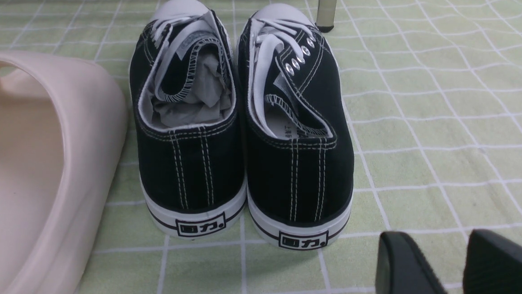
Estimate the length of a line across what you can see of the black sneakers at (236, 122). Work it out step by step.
Real size ≈ 11.5 cm
Edges: (134, 116), (347, 130)
Apparent size = √((347 - 134)² + (130 - 116)²) = 213 px
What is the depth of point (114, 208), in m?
0.286
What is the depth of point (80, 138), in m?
0.237
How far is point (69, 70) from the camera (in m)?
0.265
